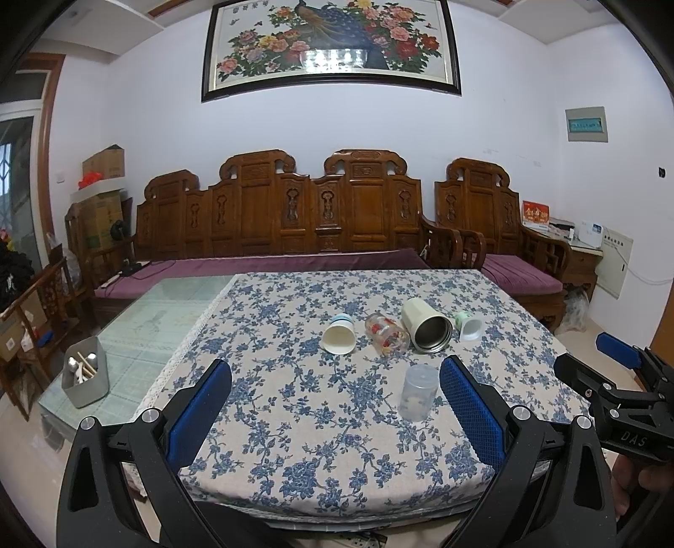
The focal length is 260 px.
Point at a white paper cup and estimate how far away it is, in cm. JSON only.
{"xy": [339, 334], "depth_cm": 52.5}
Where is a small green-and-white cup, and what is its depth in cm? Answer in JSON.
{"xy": [469, 326], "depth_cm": 54.4}
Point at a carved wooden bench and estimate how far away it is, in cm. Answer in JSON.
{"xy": [295, 219], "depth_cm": 156.8}
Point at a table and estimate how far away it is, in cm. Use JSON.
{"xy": [295, 422], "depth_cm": 37.2}
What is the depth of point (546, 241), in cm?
121.4
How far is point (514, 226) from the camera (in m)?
1.52
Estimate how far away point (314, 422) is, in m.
0.37
